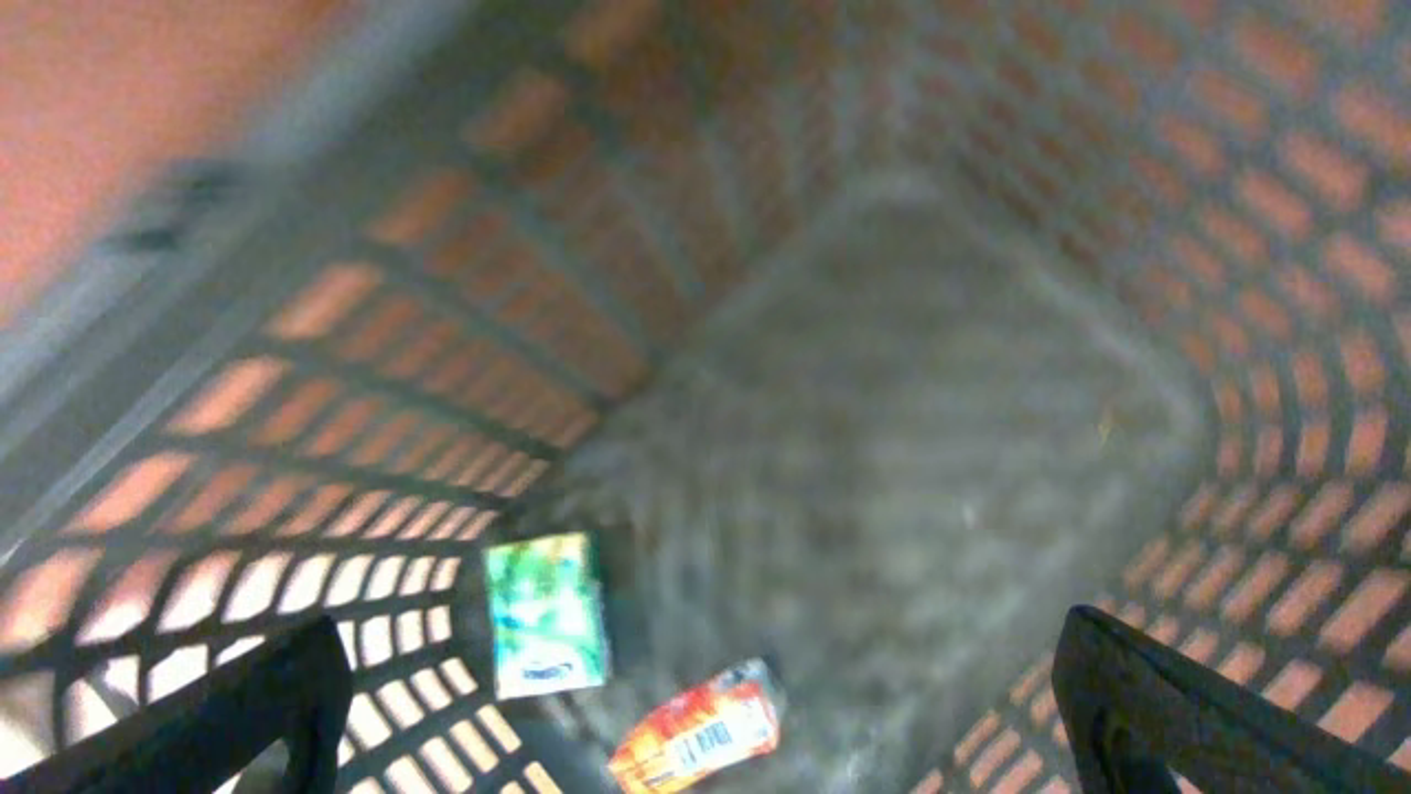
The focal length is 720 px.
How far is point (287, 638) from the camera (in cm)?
8.5
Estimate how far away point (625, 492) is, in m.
0.369
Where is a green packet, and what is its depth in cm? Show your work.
Pixel: (541, 574)
Opposite edges: (539, 539), (554, 690)
Size in pixels = sqrt((554 - 539)^2 + (690 - 539)^2) = 152 px
Real size ≈ 7.0 cm
Depth = focal length * real size / size in pixels = 720 * 7.0 / 152 = 33.2 cm
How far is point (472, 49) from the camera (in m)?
0.166
